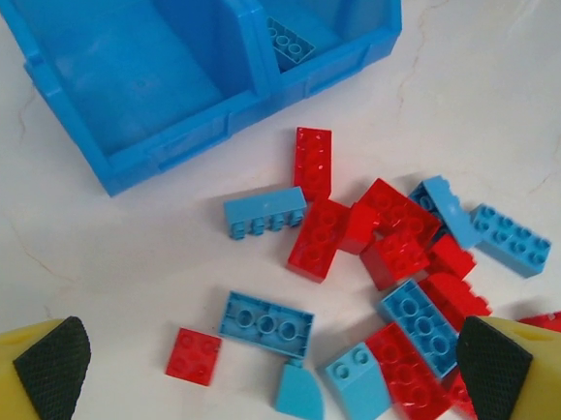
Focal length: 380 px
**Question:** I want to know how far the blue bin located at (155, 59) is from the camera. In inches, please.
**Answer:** 15

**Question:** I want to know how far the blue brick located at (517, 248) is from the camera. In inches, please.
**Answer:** 12

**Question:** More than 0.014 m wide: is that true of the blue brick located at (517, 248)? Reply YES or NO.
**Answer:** YES

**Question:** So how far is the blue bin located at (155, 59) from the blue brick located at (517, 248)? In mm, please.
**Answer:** 378

